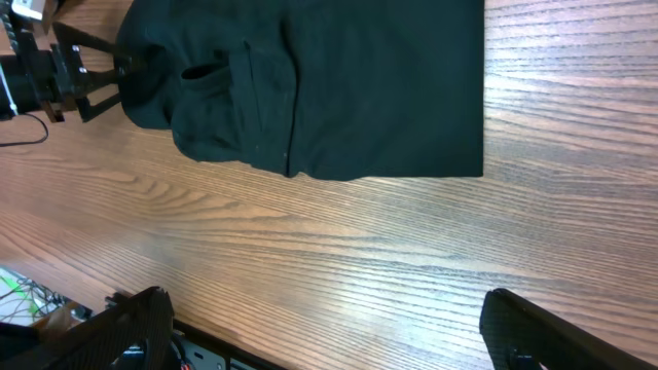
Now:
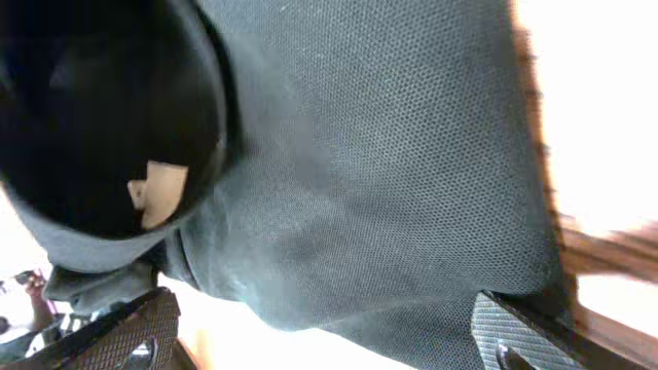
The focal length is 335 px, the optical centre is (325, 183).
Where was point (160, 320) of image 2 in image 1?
on the gripper
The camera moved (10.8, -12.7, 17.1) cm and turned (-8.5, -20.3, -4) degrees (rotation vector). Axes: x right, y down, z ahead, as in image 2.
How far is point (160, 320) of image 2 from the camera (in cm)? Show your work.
Same point in image 1: it moves with the camera, so can't triangulate
Depth by eye ≈ 8.5 cm
